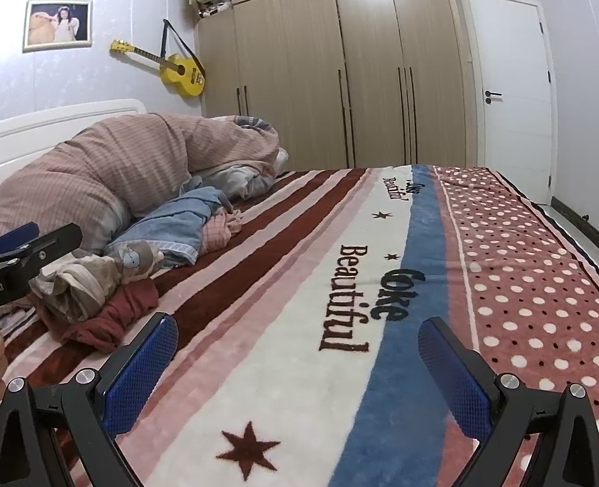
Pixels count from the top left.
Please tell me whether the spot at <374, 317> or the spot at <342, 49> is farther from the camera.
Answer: The spot at <342, 49>.
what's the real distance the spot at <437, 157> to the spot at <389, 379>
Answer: 193.6 cm.
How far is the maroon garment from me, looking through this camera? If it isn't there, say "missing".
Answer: 33.0 cm.
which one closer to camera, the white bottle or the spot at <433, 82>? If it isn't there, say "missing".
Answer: missing
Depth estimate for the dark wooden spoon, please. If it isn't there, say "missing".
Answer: missing
